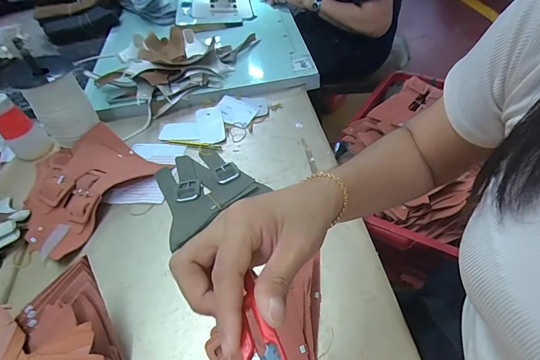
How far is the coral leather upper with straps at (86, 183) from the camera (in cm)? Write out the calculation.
Edges: (25, 239), (125, 142)
Actual span ≈ 24.2 cm
Span in pixels = √((125 - 25)² + (239 - 142)²) = 139 px
Focal length ≈ 340 px
Depth = focal length · actual span / span in pixels = 340 · 24.2 / 139 = 59.2 cm
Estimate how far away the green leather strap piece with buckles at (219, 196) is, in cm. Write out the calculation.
Edges: (169, 250), (270, 187)
Actual span ≈ 20.5 cm
Span in pixels = √((270 - 169)² + (250 - 187)²) = 119 px
Depth = focal length · actual span / span in pixels = 340 · 20.5 / 119 = 58.6 cm
